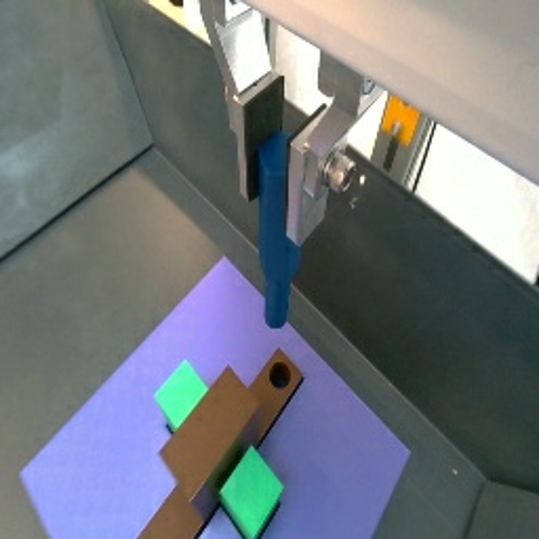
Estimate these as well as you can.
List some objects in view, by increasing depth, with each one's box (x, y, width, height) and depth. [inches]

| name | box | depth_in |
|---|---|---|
| brown block | [160, 368, 99, 152] | 8.0 |
| green block | [219, 446, 65, 93] | 8.4 |
| green block | [154, 360, 54, 72] | 9.4 |
| purple square board | [21, 259, 387, 280] | 10.4 |
| brown block | [251, 350, 52, 94] | 12.3 |

